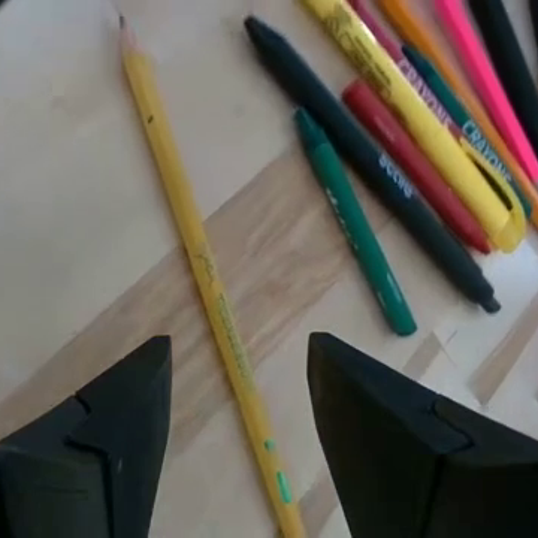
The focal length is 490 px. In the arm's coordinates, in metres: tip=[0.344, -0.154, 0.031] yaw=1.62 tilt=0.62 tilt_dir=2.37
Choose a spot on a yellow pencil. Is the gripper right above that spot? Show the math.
Yellow pencil: at (196, 271)
Where the gripper would land: (178, 346)
Gap right in the picture ≈ 0.005 m
Gap up in the picture ≈ 0.022 m
Picture right, in the arm's axes = (cos(yaw), sin(yaw)) = (cos(1.62), sin(1.62)) = (-0.049, 0.999)
Picture up, in the arm's axes = (-sin(yaw), cos(yaw)) = (-0.999, -0.049)
Move = gap right × picture right + gap up × picture up = 0.005 × (-0.049, 0.999) + 0.022 × (-0.999, -0.049) = (-0.022, 0.004) m
New position = tip + move = (0.344, -0.154) + (-0.022, 0.004) = (0.322, -0.150) m
Length of the move = √((-0.022)² + 0.004²) = 0.022 m
Lined up (within 0.02 m)? 0.022 ≥ 0.02, so no
